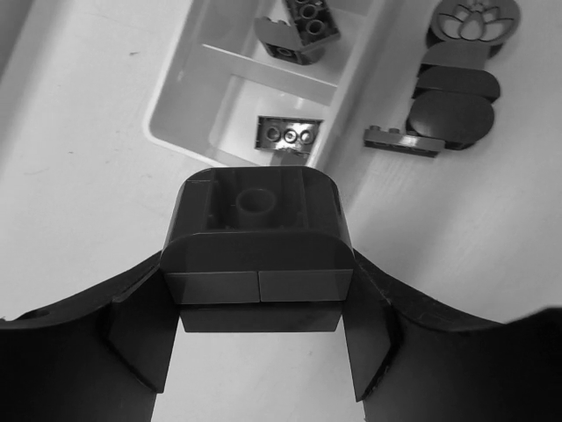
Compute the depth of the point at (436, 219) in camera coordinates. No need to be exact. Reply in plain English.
Its depth is about 12 inches.
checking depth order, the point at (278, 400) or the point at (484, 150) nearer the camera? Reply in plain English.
The point at (484, 150) is nearer the lens.
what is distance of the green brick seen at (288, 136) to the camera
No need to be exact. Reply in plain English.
The green brick seen at (288, 136) sits about 13 inches away.
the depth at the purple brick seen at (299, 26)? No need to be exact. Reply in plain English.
11 inches.
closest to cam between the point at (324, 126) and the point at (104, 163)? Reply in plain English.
I'd say the point at (324, 126).
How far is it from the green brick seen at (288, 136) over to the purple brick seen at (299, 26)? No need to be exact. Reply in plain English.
Straight line: 4 inches.
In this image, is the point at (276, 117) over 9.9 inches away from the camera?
yes
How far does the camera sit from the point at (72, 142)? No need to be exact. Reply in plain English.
About 16 inches from the camera.
